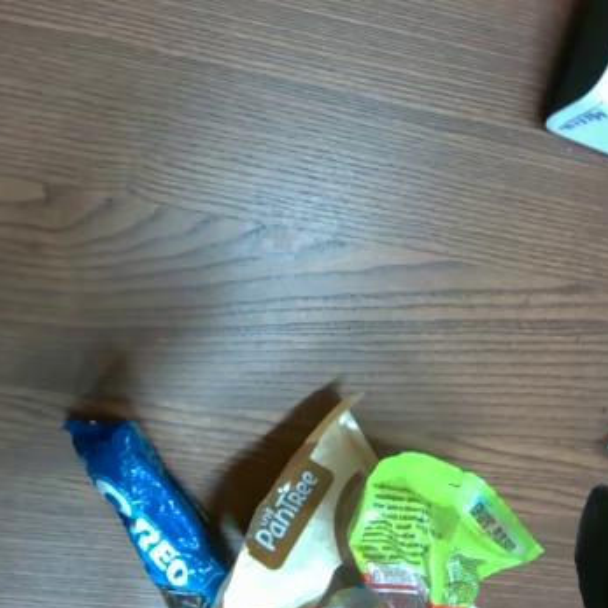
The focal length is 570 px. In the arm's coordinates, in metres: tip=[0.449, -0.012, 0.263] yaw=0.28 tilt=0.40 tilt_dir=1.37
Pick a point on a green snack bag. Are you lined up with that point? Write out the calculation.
Green snack bag: at (435, 531)
Where the gripper would land: (184, 327)
Offset right in the image ≈ 0.131 m
Offset up in the image ≈ -0.104 m
Image right, in the arm's axes = (cos(yaw), sin(yaw)) = (cos(0.28), sin(0.28)) = (0.961, 0.276)
Image up, in the arm's axes = (-sin(yaw), cos(yaw)) = (-0.276, 0.961)
Move = offset right · image right + offset up · image up = 0.131 · (0.961, 0.276) + (-0.104) · (-0.276, 0.961) = (0.155, -0.064) m
Target = tip + move = (0.449, -0.012) + (0.155, -0.064) = (0.604, -0.076) m
Length of the move = √(0.155² + (-0.064)²) = 0.168 m
Lined up (within 0.02 m)? 0.168 ≥ 0.02, so no
